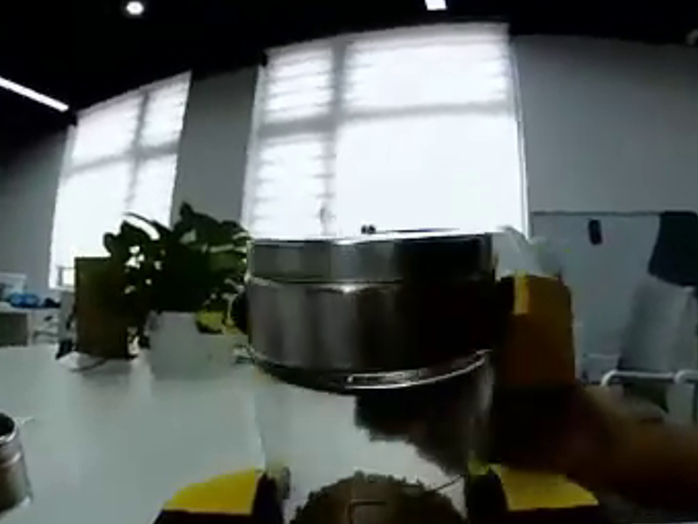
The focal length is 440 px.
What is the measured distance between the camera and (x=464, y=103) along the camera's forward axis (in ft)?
7.784

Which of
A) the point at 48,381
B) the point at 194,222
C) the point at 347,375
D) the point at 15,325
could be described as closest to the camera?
the point at 347,375

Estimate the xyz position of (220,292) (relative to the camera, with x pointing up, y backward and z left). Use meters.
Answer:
(-0.065, -0.920, 0.283)

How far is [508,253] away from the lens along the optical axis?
0.206 meters

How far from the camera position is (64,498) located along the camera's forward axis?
25.6 centimetres

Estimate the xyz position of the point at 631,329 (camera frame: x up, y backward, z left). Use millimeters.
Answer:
(-305, -1679, -1306)

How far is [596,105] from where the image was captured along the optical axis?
2033 millimetres

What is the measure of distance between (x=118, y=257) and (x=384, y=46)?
2.306 meters

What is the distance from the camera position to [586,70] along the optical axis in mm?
2067

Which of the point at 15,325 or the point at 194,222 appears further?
the point at 15,325

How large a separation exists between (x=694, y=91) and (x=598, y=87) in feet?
2.136

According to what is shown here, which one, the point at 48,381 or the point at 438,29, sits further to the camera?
the point at 438,29

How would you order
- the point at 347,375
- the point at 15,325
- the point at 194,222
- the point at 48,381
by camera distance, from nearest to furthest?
the point at 347,375, the point at 48,381, the point at 194,222, the point at 15,325

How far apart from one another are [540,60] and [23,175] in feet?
16.421

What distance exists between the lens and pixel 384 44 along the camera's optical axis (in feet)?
8.459

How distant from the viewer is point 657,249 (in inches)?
65.33

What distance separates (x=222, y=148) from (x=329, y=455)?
2992 mm

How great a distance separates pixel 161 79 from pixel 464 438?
3.775 m

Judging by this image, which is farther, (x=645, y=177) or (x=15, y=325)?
(x=15, y=325)

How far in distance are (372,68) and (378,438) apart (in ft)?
9.251

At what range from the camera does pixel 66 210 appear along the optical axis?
3.450 metres

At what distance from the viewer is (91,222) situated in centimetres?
329.2

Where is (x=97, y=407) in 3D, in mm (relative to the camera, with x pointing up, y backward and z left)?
(-205, -528, 372)
